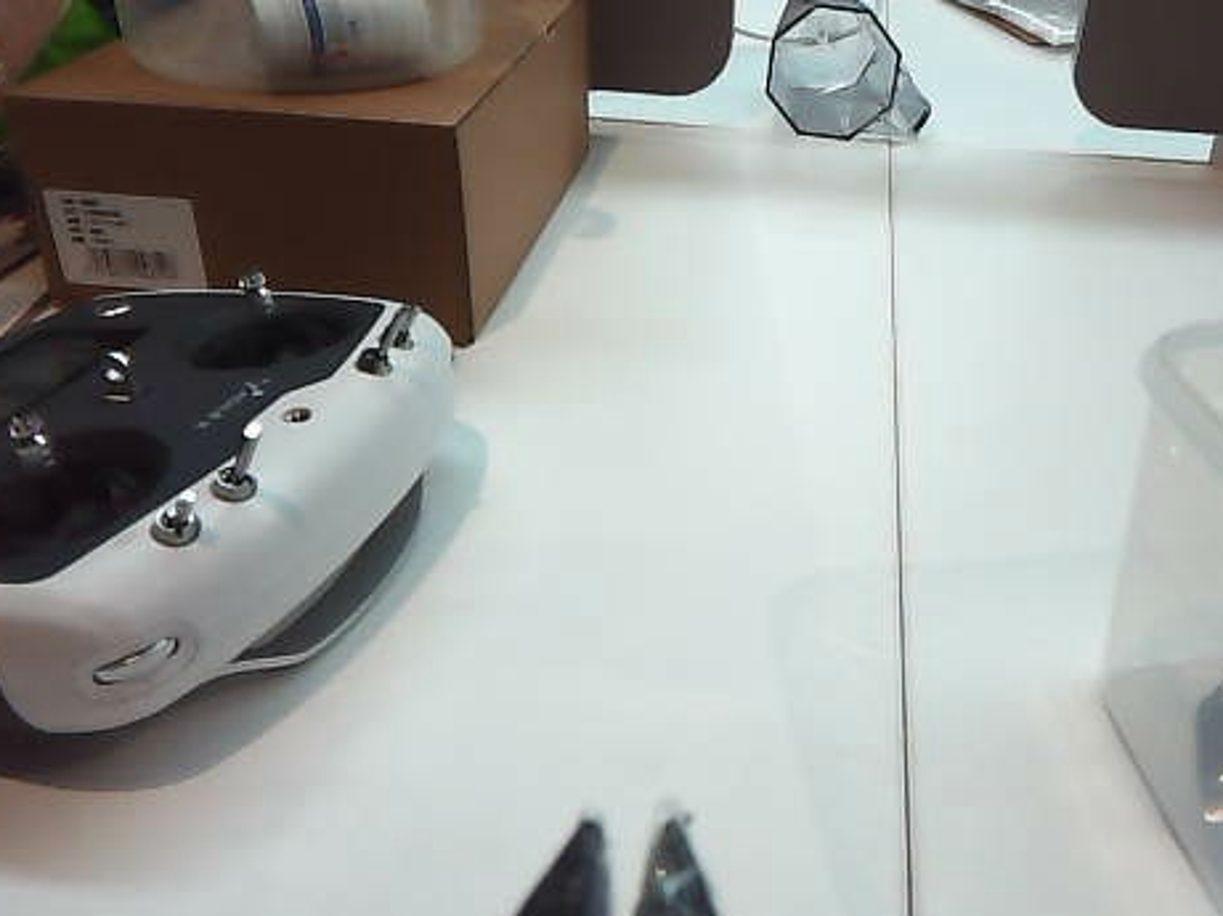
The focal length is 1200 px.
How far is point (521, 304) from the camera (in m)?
0.524
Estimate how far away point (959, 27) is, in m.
1.004
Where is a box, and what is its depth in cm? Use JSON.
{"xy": [415, 195], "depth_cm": 45.7}
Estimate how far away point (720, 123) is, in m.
0.752
